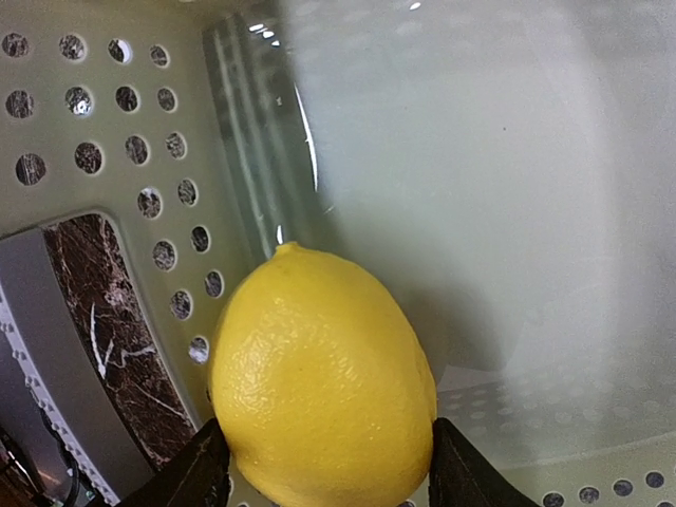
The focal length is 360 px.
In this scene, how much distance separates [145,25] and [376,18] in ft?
0.221

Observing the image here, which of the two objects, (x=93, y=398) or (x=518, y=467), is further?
(x=518, y=467)

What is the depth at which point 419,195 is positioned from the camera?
100mm

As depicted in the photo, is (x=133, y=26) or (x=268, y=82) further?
(x=268, y=82)

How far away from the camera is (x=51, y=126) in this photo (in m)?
0.059

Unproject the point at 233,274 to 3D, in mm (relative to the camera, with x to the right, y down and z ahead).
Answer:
(-29, 6, 110)

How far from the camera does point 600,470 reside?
9.7cm

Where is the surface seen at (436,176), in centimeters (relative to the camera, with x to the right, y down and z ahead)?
(3.0, -2.2, 9.7)

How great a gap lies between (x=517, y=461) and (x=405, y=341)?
92 millimetres

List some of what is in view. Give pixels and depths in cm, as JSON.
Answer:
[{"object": "yellow lemon", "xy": [322, 381], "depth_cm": 7.4}]

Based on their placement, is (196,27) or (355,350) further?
(196,27)

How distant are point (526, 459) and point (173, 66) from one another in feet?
0.628

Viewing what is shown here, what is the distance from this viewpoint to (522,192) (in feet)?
0.297

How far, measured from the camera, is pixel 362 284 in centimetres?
8.5

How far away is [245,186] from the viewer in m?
0.114

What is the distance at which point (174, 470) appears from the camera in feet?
0.209

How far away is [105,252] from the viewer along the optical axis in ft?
0.497

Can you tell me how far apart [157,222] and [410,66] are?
8.0cm
